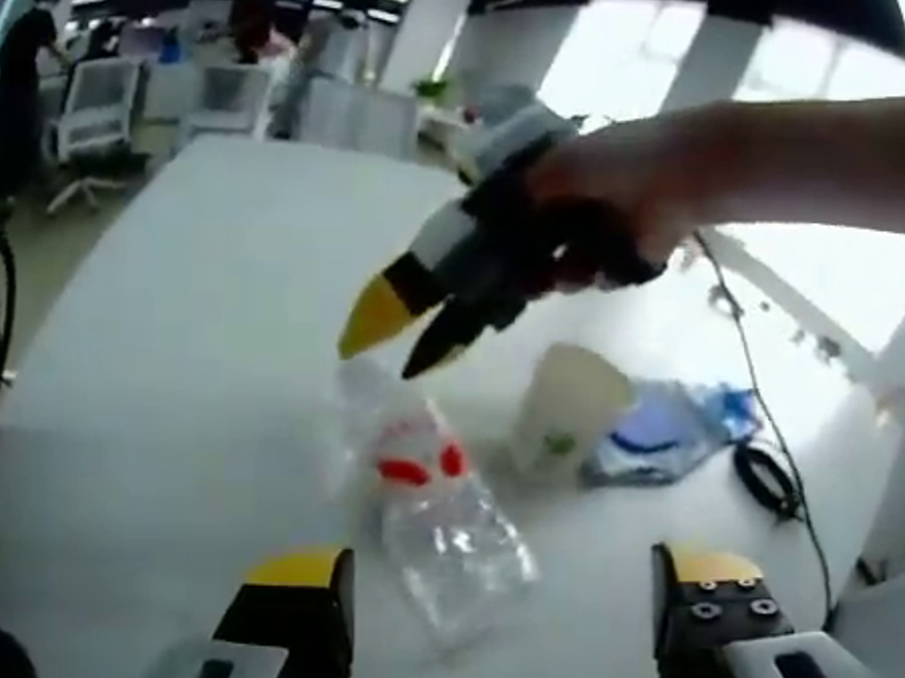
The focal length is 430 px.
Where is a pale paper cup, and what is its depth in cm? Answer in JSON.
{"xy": [578, 397], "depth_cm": 24.6}
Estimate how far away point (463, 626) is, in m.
0.188
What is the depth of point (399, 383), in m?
0.252
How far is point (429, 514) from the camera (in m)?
0.186
